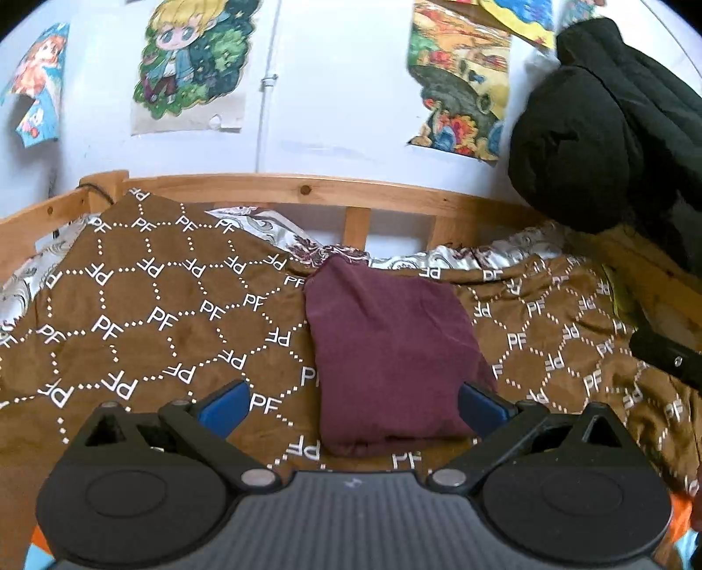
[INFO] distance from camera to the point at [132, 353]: 280 millimeters
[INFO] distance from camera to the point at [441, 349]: 343 millimeters
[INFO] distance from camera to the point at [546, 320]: 455 millimeters
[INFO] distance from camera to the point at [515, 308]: 482 millimeters
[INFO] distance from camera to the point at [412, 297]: 424 millimeters
